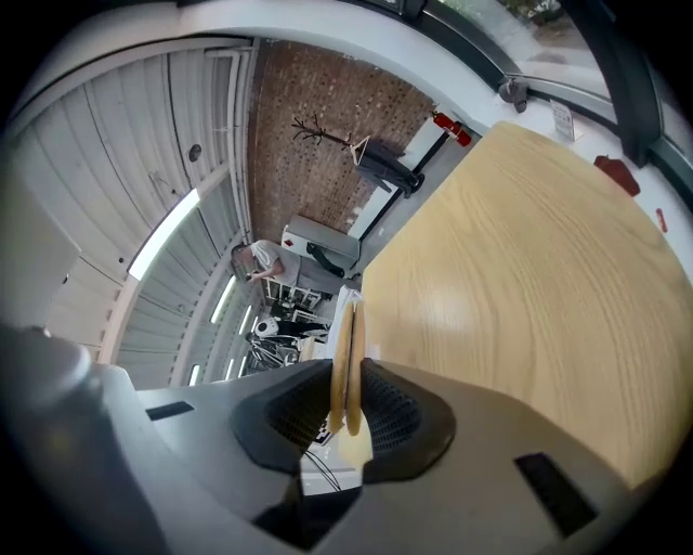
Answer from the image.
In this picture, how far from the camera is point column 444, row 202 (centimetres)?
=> Approximately 30.4 centimetres.
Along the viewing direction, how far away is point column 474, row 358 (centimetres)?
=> Approximately 16.1 centimetres.
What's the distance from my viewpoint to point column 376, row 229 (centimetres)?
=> It's 298.6 centimetres away.
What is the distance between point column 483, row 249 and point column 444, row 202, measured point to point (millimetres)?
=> It's about 166 millimetres.
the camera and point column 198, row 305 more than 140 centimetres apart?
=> yes
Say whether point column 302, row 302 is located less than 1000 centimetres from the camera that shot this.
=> yes
